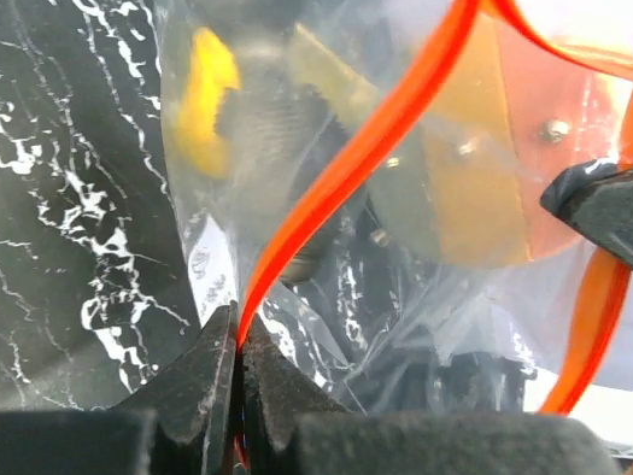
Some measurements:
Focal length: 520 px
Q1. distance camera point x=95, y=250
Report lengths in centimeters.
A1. 34.5

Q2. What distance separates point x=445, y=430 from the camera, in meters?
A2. 0.035

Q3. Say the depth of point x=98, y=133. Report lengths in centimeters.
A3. 35.4

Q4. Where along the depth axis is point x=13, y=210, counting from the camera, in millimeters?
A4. 303

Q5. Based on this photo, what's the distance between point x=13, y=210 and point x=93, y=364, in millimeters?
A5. 115

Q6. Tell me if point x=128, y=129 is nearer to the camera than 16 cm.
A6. no

